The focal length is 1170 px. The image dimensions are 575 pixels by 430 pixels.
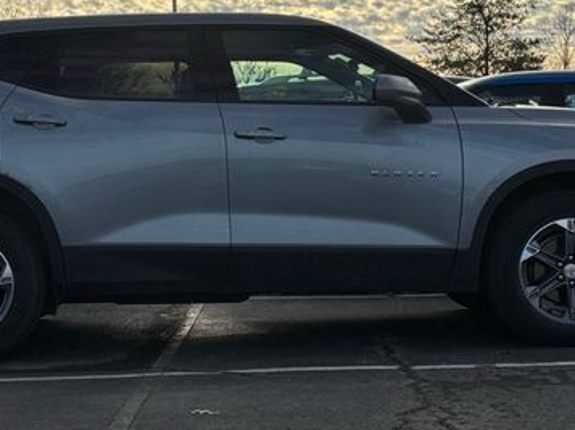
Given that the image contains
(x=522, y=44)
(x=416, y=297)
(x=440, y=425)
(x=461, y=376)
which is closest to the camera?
(x=440, y=425)

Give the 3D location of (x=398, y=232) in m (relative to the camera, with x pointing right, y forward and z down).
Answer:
(0.60, 6.29, 0.09)

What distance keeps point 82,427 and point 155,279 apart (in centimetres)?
139

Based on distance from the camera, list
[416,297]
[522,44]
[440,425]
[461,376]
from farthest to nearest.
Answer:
[522,44] > [416,297] > [461,376] > [440,425]

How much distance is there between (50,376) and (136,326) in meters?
1.74

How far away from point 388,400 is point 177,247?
150 cm

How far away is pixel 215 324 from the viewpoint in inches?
308

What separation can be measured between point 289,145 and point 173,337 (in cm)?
175

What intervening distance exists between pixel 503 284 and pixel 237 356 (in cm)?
152

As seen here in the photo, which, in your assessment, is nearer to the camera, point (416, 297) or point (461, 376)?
point (461, 376)

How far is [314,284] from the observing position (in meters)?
6.30

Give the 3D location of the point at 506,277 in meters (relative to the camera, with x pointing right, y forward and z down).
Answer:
(1.19, 6.38, 0.34)

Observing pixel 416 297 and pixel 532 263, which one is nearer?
pixel 532 263

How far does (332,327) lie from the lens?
754 cm

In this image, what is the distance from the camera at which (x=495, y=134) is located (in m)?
6.38

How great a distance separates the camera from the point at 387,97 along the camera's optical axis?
612 cm

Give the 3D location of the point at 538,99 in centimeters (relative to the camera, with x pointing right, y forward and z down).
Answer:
(207, 965, -96)

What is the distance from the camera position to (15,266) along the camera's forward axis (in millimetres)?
6178

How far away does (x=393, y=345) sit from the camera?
268 inches

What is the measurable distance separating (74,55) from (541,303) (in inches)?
114

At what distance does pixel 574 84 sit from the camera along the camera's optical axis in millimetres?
9665

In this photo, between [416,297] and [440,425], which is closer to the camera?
[440,425]

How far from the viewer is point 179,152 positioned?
618cm
